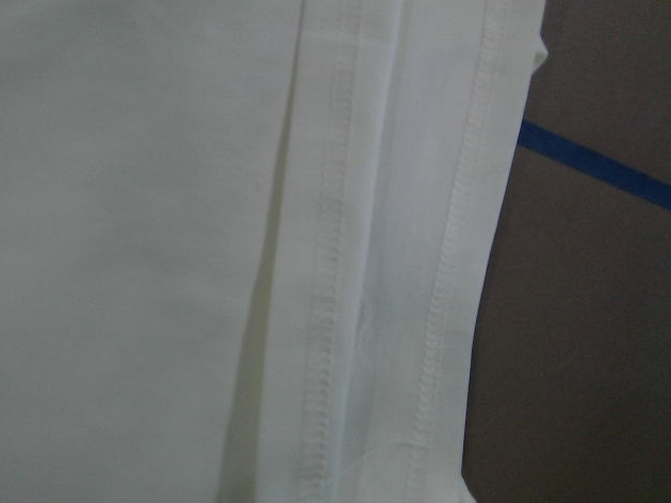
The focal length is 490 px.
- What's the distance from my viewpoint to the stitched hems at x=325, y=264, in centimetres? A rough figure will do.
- It's about 15 centimetres away.
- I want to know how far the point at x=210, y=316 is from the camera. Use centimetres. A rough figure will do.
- 14 centimetres or so.
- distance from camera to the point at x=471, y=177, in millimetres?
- Approximately 169 millimetres.
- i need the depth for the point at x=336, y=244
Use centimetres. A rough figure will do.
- It's about 15 centimetres away.
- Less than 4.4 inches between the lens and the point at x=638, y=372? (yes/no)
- No
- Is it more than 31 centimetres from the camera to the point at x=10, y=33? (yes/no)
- No
